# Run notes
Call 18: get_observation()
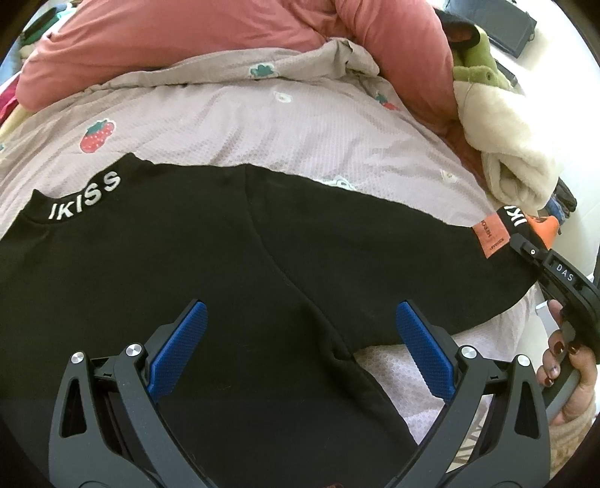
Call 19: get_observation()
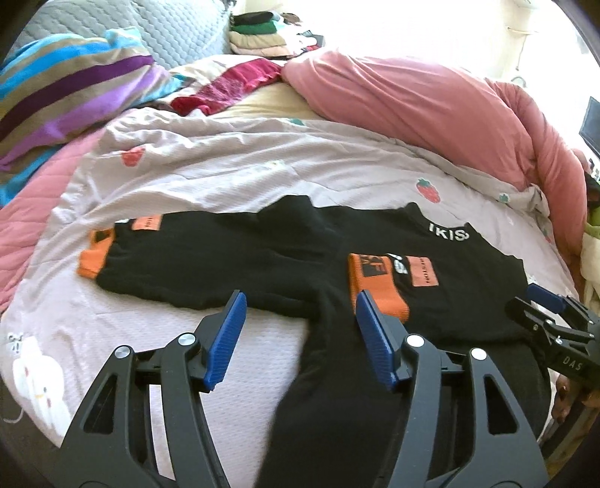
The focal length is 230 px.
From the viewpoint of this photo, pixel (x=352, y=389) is 15.5 centimeters away.
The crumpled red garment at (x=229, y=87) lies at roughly 59.7 centimeters from the camera.
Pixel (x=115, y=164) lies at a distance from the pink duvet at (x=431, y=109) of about 64.7 centimeters.
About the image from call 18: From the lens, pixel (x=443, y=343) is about 7.0 centimeters away.
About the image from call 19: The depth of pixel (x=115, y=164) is 28.5 centimeters.
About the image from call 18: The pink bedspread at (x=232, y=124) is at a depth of 24.0 centimeters.
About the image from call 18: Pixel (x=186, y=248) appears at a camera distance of 15.0 centimeters.
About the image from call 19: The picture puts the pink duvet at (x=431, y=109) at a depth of 40.3 centimeters.
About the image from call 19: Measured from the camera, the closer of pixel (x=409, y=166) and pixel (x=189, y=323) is pixel (x=189, y=323).
